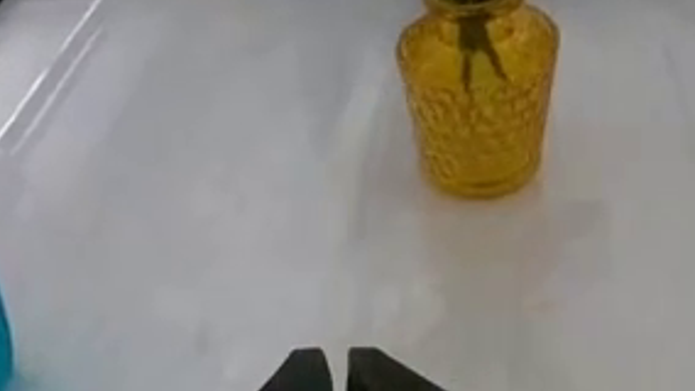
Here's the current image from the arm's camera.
### Give the depth of point x=402, y=201 relative to the camera. (in centimetres)
Around 42.3 centimeters.

### Could you estimate how far point x=157, y=226 is from the camera? (in centimetres)
About 43.5 centimeters from the camera.

### If I'm looking through this camera, how far away is point x=238, y=248? (in centimetres)
Estimated at 41.3 centimeters.

### So how far away from us is point x=343, y=260 in this picture? (in centimetres)
Estimated at 39.8 centimeters.

### Please compute the straight-line distance between point x=688, y=328 and point x=157, y=226. (in centimetres)
Around 26.6 centimeters, point to point.

